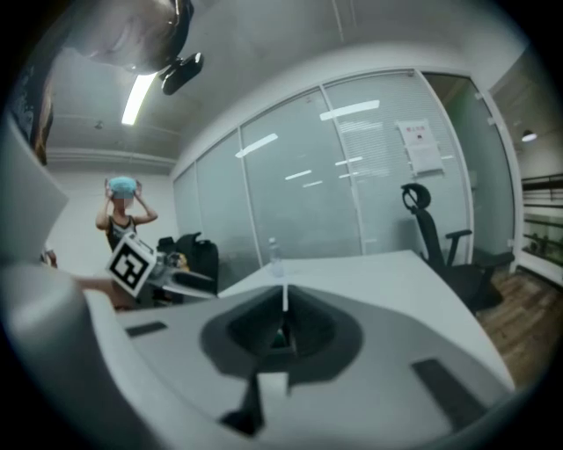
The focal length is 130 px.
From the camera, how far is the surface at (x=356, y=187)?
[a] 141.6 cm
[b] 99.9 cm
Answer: [b]
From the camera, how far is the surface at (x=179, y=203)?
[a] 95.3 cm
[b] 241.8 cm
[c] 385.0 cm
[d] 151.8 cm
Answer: [b]
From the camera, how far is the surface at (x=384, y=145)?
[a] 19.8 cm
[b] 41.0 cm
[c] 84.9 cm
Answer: [c]
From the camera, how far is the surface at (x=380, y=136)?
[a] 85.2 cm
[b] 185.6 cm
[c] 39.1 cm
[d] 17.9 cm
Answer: [a]
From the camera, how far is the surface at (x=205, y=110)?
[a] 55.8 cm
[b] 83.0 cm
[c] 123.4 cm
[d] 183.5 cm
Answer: [d]
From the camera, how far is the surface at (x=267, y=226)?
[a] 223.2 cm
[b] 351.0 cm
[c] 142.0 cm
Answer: [c]
